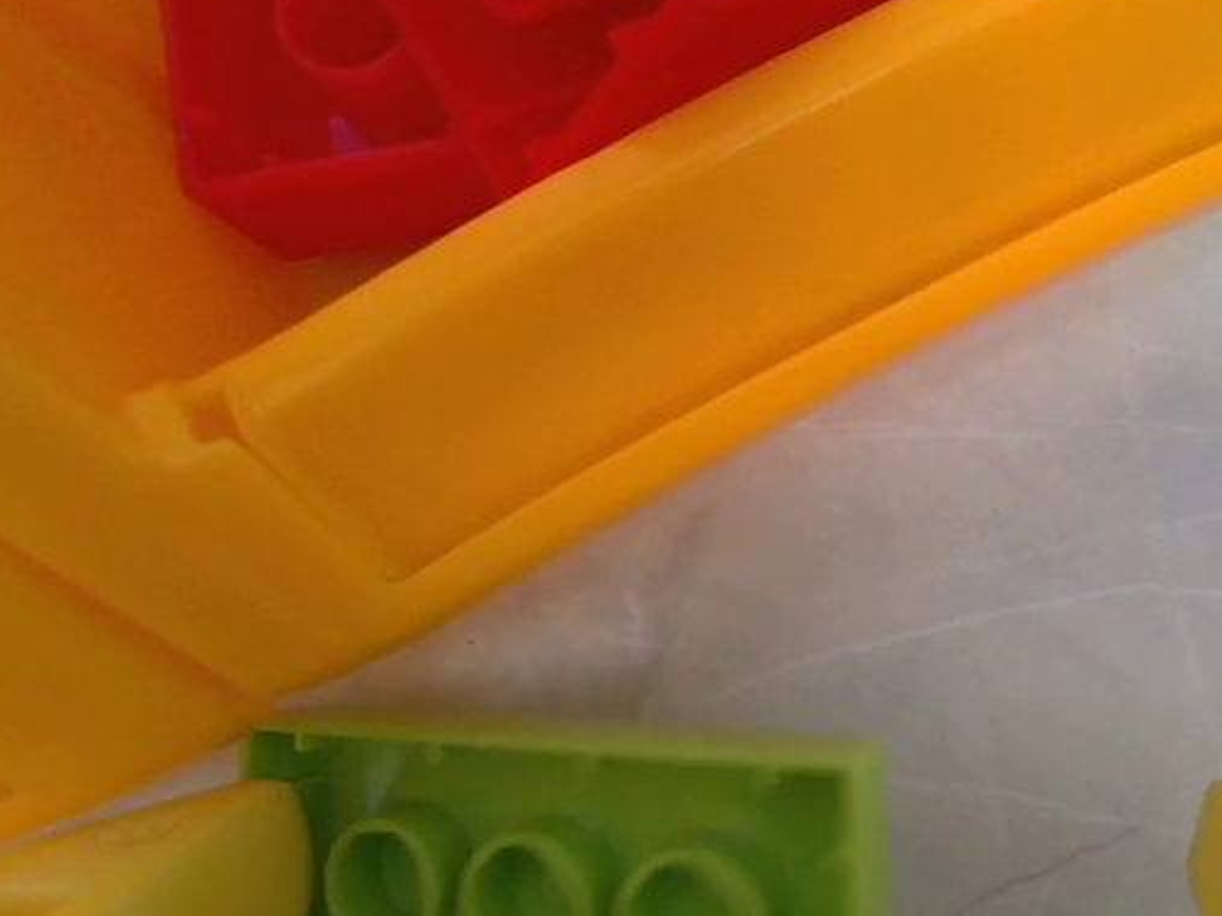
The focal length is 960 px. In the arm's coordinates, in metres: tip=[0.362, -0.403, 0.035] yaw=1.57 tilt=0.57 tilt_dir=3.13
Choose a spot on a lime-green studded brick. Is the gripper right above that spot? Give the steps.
Lime-green studded brick: pixel (589, 883)
Going straight down, the gripper lands at: (749, 833)
Error right in the picture: about -0.014 m
Error up in the picture: about -0.002 m
Picture right, in the arm's axes = (cos(yaw), sin(yaw)) = (cos(1.57), sin(1.57)) = (0.001, 1.000)
Picture up, in the arm's axes = (-sin(yaw), cos(yaw)) = (-1.000, 0.001)
Move = error right * picture right + error up * picture up = -0.014 * (0.001, 1.000) + (-0.002) * (-1.000, 0.001) = (0.002, -0.014) m
Goal = tip + move = (0.362, -0.403) + (0.002, -0.014) = (0.364, -0.417) m
Distance to move = sqrt(0.002^2 + (-0.014)^2) = 0.014 m
Lined up (within 0.02 m)? 0.014 < 0.02, so yes
